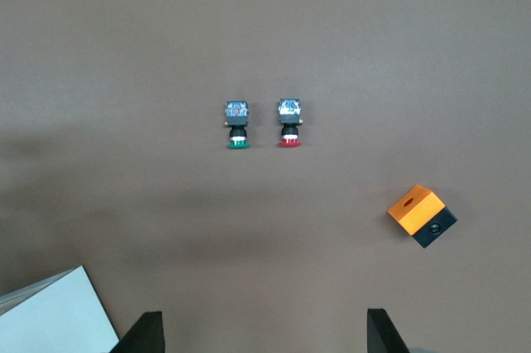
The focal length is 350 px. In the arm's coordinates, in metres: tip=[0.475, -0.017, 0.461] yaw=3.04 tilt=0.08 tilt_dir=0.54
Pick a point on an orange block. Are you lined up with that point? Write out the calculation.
Orange block: at (422, 216)
Where the gripper would land: (296, 180)
Gap right in the image ≈ 0.203 m
Gap up in the image ≈ -0.049 m
Image right, in the arm's axes = (cos(yaw), sin(yaw)) = (cos(3.04), sin(3.04)) = (-0.995, 0.101)
Image up, in the arm's axes = (-sin(yaw), cos(yaw)) = (-0.101, -0.995)
Move = gap right · image right + gap up · image up = 0.203 · (-0.995, 0.101) + (-0.049) · (-0.101, -0.995) = (-0.197, 0.069) m
New position = tip + move = (0.475, -0.017) + (-0.197, 0.069) = (0.278, 0.052) m
Length of the move = √((-0.197)² + 0.069²) = 0.209 m
Lined up (within 0.02 m)? 0.209 ≥ 0.02, so no
